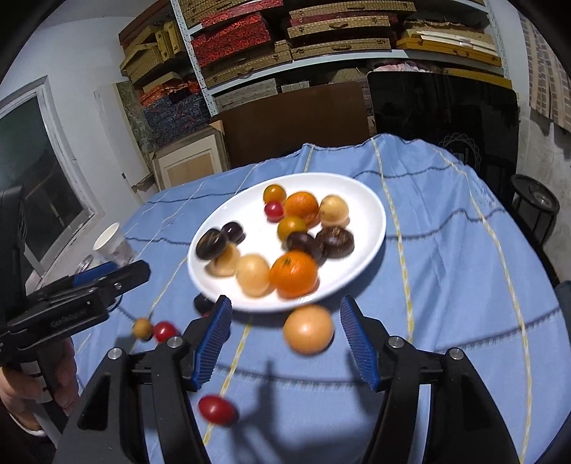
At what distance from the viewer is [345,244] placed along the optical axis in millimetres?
230

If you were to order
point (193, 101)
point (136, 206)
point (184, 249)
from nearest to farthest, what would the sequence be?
1. point (184, 249)
2. point (193, 101)
3. point (136, 206)

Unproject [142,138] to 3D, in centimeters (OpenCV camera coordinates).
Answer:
(-110.0, -79.8, 126.7)

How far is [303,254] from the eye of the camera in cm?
20.6

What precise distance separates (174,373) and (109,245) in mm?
382

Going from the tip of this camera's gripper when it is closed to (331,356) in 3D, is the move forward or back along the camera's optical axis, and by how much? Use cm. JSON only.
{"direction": "forward", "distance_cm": 3.9}

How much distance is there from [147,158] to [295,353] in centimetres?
173.7

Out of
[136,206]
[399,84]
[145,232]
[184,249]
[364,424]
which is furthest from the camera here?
[136,206]

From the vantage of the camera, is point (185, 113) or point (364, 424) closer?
point (364, 424)

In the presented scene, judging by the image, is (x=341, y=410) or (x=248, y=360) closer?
(x=341, y=410)

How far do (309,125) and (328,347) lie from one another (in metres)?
1.165

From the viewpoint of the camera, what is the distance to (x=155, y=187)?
1452mm

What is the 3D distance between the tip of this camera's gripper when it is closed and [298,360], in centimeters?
8.1

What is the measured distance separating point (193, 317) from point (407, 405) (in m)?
0.247

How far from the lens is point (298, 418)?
0.133 meters

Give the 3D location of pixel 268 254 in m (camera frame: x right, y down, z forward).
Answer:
(-0.023, 0.015, 0.279)

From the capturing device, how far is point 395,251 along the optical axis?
233 millimetres

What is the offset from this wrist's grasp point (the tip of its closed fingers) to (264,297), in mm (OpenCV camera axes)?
(-24, 20, 92)

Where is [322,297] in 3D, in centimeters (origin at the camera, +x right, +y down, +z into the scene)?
(2.9, 4.5, 17.8)

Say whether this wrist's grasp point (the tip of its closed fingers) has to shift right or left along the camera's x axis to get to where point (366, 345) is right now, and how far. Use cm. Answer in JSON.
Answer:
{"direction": "right", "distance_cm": 3.0}

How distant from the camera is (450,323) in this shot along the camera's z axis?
148 millimetres

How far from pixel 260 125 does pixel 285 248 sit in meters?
1.093

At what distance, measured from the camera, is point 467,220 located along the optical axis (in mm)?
210

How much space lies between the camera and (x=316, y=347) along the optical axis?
16.4cm

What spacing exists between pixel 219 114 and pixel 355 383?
139.8 centimetres

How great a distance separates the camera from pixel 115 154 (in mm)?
1072

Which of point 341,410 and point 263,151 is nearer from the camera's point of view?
point 341,410
